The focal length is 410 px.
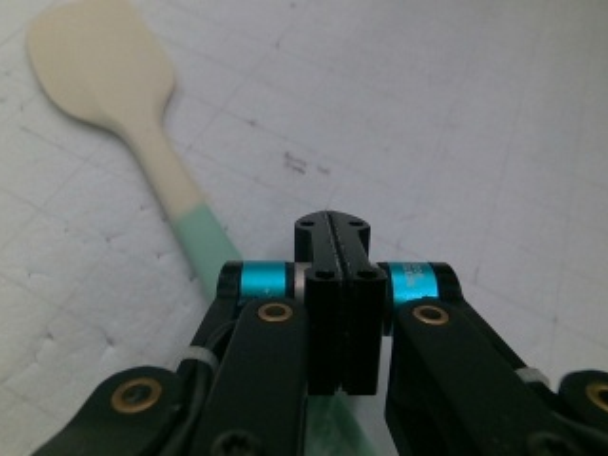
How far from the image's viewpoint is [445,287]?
3.01 inches

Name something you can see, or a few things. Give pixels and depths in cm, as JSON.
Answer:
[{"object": "spatula", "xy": [135, 122], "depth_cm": 13.0}]

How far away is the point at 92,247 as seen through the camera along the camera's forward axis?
0.108 metres

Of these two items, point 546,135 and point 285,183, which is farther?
point 546,135

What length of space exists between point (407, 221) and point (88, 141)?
10.1 centimetres

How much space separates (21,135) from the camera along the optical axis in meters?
0.122

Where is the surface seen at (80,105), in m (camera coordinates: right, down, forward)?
(-0.072, -0.040, 0.130)

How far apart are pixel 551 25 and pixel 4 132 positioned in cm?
22.6

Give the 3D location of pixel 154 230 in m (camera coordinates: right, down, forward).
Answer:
(-0.042, 0.001, 0.113)

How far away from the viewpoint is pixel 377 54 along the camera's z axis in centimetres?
16.4

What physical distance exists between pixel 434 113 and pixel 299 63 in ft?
0.174

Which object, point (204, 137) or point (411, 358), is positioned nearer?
point (411, 358)

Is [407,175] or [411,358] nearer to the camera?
[411,358]

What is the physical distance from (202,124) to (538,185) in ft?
0.378

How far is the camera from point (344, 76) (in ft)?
0.507

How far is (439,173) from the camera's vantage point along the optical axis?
0.454 feet

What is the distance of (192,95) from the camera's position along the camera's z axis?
13.9 centimetres

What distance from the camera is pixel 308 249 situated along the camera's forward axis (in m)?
0.089
